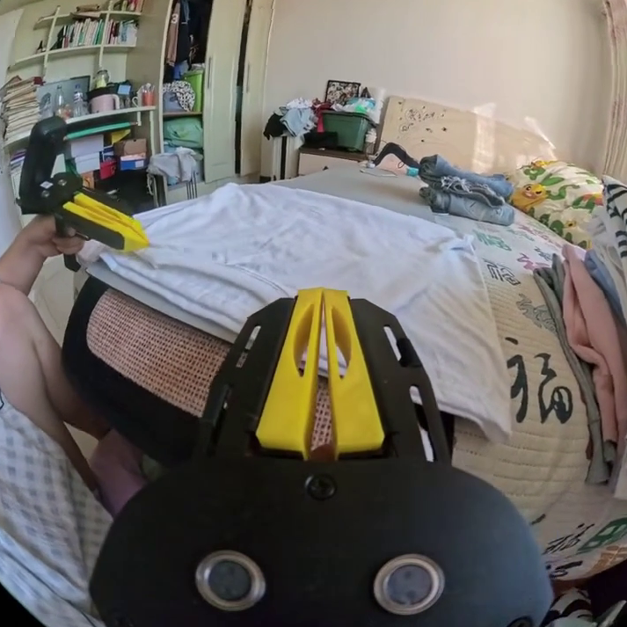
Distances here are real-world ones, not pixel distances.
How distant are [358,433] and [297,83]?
3138mm

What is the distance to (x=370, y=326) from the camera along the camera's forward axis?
0.095 m

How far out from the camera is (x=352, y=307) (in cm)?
10.5

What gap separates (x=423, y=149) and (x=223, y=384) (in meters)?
2.569

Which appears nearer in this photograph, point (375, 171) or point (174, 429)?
point (174, 429)

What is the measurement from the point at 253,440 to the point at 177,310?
0.211 m

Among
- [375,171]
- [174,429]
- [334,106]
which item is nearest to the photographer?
[174,429]

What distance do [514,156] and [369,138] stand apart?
4.684 ft

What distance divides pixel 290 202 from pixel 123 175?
2.160m

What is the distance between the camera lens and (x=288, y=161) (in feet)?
6.676

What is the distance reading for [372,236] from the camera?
41.6cm

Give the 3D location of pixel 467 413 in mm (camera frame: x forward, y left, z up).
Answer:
(170, -124, -83)

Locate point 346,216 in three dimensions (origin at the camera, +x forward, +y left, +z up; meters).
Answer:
(0.471, -0.067, 0.194)

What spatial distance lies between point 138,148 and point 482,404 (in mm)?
2555

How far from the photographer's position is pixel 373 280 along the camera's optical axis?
30.5 cm

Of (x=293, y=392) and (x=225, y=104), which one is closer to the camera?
(x=293, y=392)

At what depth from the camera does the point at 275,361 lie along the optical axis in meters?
0.083

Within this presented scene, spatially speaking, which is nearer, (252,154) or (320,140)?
(320,140)

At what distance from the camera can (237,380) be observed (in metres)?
0.077

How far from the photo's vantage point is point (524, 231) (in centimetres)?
64.8

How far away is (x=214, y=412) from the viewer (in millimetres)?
68

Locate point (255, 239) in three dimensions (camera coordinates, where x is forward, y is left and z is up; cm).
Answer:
(35.8, 8.8, 11.0)

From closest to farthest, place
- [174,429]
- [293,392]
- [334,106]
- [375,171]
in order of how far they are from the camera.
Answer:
[293,392] → [174,429] → [375,171] → [334,106]
